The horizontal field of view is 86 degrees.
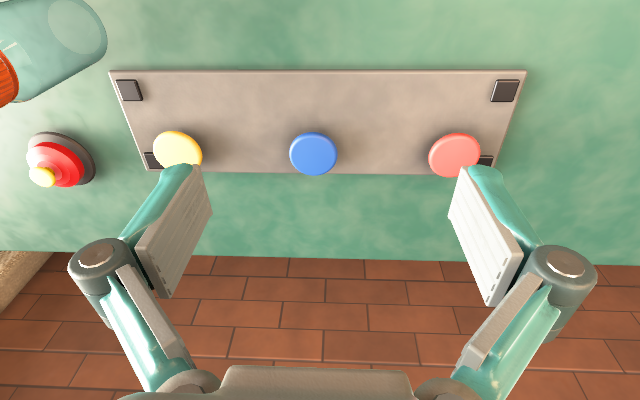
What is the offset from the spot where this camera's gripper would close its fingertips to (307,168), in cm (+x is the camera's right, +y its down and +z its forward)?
(-1.8, -3.3, 27.1)

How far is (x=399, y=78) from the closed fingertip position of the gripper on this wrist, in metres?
0.266

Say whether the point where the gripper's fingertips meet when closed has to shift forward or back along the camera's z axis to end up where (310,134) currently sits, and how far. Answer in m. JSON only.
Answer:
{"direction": "forward", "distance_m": 0.246}

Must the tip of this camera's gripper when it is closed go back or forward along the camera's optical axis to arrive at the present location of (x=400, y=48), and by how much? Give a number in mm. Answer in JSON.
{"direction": "forward", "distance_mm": 212}

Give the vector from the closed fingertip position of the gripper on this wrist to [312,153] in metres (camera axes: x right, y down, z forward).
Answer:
(-0.012, -0.049, 0.258)

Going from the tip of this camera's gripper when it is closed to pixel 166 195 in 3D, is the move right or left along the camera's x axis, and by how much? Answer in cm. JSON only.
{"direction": "left", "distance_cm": 5.4}

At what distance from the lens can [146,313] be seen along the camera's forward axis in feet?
0.263

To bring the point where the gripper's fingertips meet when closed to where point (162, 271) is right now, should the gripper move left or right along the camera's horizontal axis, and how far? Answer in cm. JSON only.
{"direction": "left", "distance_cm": 5.1}

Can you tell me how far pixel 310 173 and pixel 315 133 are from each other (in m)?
0.051

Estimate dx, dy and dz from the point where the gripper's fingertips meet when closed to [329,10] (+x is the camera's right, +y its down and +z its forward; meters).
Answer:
(0.006, -0.176, 0.194)

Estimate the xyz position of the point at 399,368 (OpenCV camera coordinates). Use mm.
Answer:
(225, 477, 982)

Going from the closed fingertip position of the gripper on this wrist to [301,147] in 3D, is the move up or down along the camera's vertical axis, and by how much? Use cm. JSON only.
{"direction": "up", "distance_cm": 5.5}

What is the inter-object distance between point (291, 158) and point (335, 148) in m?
0.052

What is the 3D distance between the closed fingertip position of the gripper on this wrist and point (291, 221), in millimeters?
370

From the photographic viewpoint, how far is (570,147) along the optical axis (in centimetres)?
40.8

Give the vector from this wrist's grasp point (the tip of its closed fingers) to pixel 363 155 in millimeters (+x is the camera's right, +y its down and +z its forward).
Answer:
(49, -50, 282)

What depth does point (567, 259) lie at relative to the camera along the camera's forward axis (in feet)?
0.290

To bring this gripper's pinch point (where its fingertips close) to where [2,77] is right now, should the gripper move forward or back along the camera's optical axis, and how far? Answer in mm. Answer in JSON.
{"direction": "forward", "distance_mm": 110}

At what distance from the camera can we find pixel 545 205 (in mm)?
463

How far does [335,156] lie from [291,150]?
5.1 centimetres
